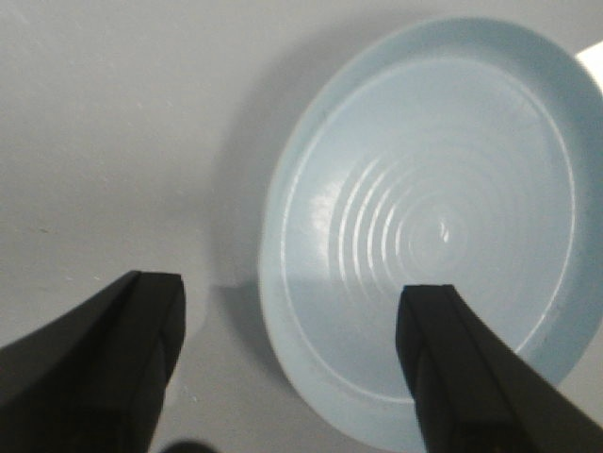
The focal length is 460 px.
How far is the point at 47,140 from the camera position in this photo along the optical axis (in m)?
0.163

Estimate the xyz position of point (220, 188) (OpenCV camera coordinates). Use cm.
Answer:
(-3.3, -0.7, 18.3)

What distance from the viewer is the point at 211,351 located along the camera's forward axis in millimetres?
194

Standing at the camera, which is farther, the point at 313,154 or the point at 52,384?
the point at 313,154

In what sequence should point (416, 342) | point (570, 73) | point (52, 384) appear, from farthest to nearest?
point (570, 73) > point (416, 342) > point (52, 384)

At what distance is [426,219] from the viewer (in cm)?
21.4

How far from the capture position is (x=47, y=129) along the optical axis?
162mm

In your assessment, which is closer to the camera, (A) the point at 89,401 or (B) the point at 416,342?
(A) the point at 89,401

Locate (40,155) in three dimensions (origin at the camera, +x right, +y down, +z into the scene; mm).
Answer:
(-92, -18, 163)

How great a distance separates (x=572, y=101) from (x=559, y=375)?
144mm

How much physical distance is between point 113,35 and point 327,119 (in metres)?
0.085

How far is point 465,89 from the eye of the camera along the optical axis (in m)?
0.209

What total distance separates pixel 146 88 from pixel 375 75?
9.2cm

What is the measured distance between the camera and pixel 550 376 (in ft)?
0.820

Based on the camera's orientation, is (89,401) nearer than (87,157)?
Yes

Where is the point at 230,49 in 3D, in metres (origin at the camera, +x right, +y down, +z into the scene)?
(-0.027, -0.059, 0.175)

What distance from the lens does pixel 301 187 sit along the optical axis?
0.192 meters

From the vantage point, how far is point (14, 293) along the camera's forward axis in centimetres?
16.8

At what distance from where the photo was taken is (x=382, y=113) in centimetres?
19.8

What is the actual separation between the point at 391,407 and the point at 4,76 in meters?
0.205

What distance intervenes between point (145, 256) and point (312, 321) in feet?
0.249

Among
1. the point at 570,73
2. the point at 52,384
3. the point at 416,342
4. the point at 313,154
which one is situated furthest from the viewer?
the point at 570,73
